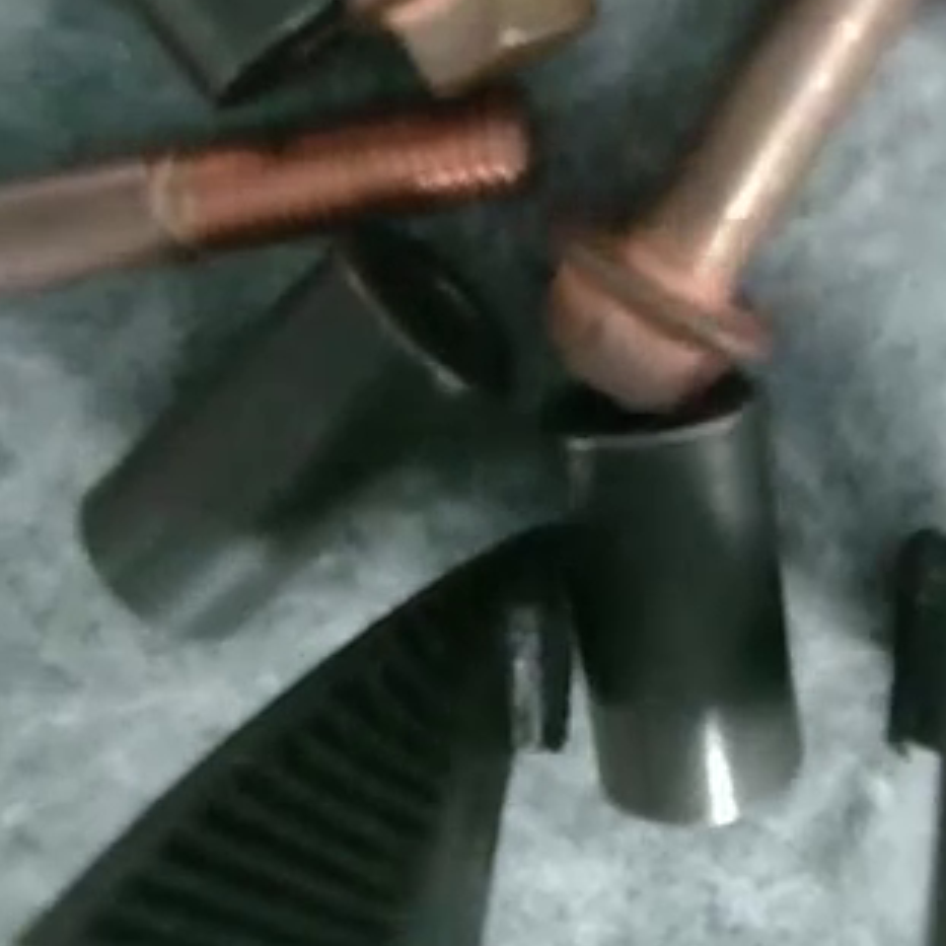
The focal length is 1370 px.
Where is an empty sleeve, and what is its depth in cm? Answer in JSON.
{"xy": [676, 625], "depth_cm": 10.4}
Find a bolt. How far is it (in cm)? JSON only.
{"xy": [768, 168], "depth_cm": 9.7}
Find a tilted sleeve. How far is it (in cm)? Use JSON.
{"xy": [266, 442], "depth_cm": 10.0}
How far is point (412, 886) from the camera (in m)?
0.09
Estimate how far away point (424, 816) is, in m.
0.09
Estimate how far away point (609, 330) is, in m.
0.10
